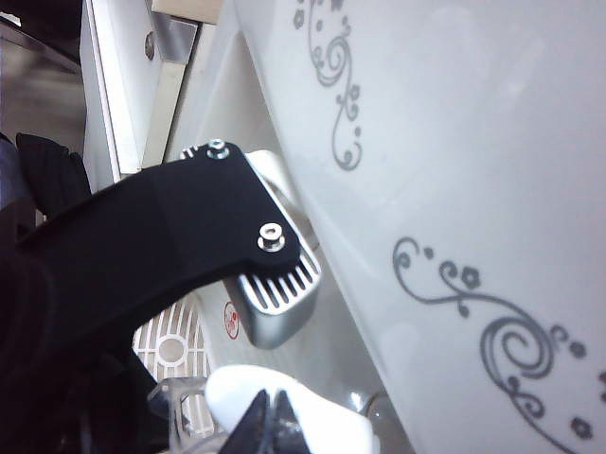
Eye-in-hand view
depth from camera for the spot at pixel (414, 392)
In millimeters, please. around 100 millimeters
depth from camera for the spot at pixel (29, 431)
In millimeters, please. around 112 millimeters
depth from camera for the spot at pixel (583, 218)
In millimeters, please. around 70 millimeters
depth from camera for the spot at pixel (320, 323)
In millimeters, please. around 208 millimeters
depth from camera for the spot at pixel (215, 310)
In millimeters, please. around 327 millimeters
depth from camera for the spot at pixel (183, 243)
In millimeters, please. around 111 millimeters
